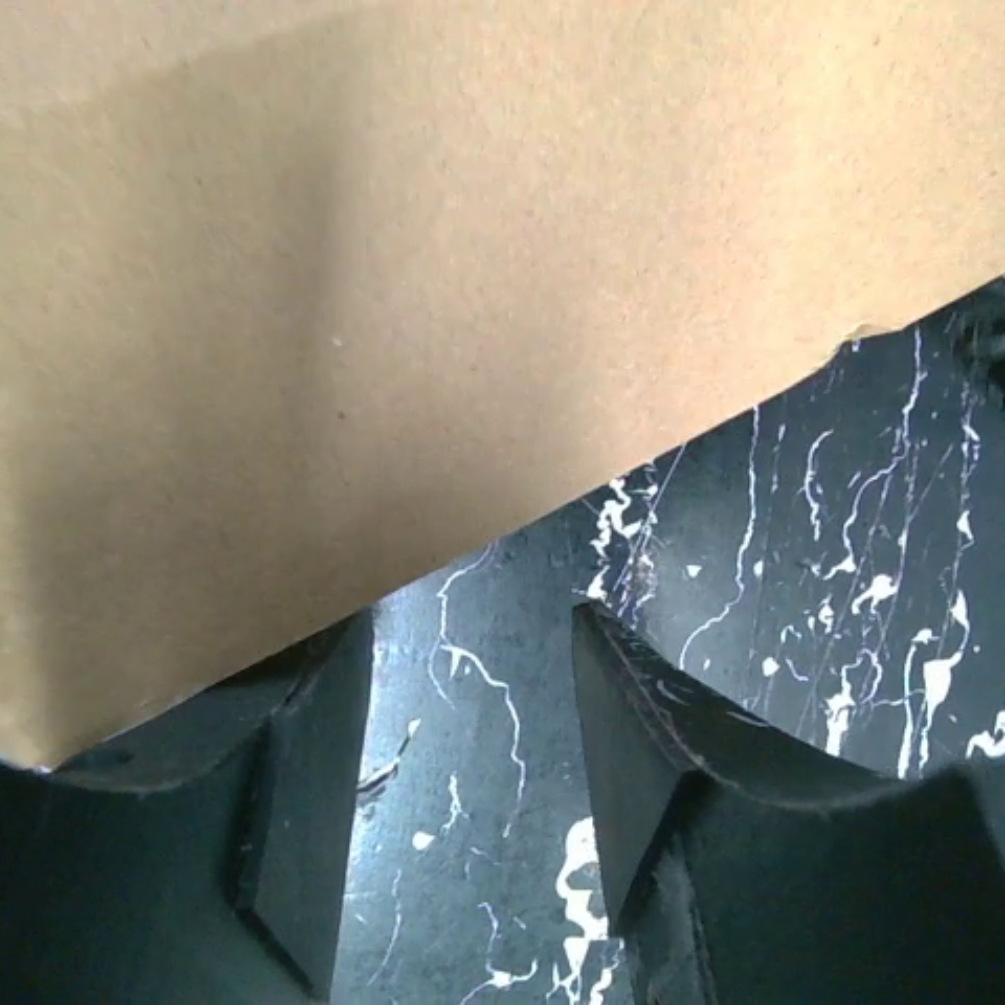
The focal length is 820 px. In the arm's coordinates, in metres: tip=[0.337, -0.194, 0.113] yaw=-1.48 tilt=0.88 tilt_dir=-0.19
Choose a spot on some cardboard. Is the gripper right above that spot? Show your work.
Cardboard: pixel (225, 313)
Where the gripper would land: (369, 562)
Offset right in the picture ≈ -0.046 m
Offset up in the picture ≈ 0.039 m
Picture right, in the arm's axes = (cos(yaw), sin(yaw)) = (cos(-1.48), sin(-1.48)) = (0.091, -0.996)
Picture up, in the arm's axes = (-sin(yaw), cos(yaw)) = (0.996, 0.091)
Move = offset right * picture right + offset up * picture up = -0.046 * (0.091, -0.996) + 0.039 * (0.996, 0.091) = (0.035, 0.049) m
Target = tip + move = (0.337, -0.194) + (0.035, 0.049) = (0.372, -0.145) m
Length of the move = sqrt(0.035^2 + 0.049^2) = 0.060 m
Lined up (within 0.02 m)? 0.060 >= 0.02, so no
